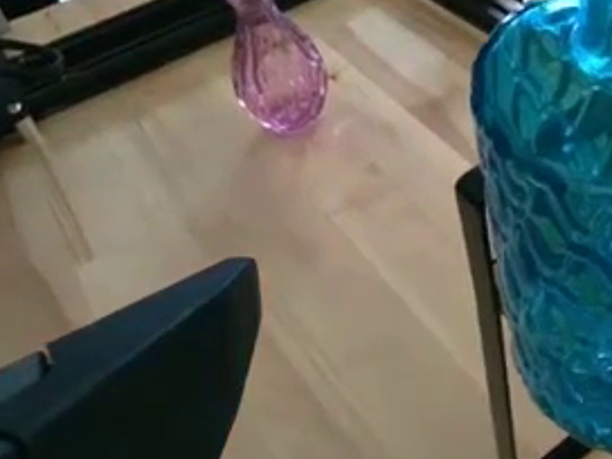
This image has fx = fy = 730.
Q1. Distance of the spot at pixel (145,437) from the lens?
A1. 3.2 inches

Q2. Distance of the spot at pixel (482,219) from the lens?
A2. 6.7 inches

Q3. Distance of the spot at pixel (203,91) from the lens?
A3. 22.3 inches

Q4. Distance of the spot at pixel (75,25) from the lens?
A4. 26.8 inches

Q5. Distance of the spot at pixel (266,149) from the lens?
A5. 19.5 inches

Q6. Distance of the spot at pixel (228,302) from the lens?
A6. 3.8 inches

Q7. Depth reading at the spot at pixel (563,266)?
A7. 4.5 inches

